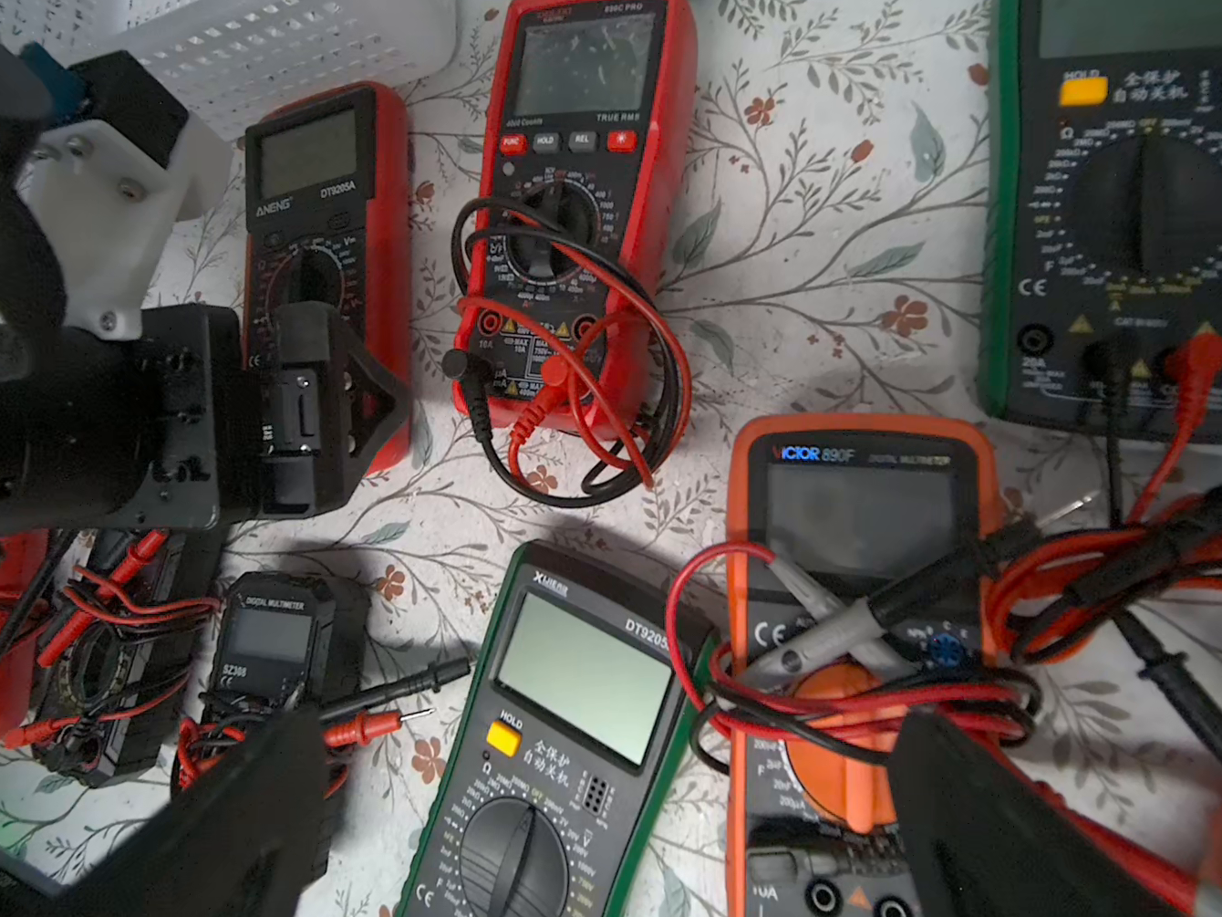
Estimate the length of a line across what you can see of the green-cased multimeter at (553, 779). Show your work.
Actual size ≈ 8.5 cm
Edge pixels: (452, 746), (657, 813)
Size in pixels = √((657 − 452)² + (813 − 746)²) = 216 px
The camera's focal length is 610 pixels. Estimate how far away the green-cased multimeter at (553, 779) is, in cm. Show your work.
Distance from the camera = focal length × actual size / size in pixels = 610 × 8.5 / 216 = 24.0 cm
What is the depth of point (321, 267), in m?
0.32
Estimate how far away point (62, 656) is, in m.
0.31
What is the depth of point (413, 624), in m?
0.29
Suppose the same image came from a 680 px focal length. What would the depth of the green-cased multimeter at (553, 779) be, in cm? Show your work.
Distance from the camera = focal length × actual size / size in pixels = 680 × 8.5 / 216 = 26.8 cm
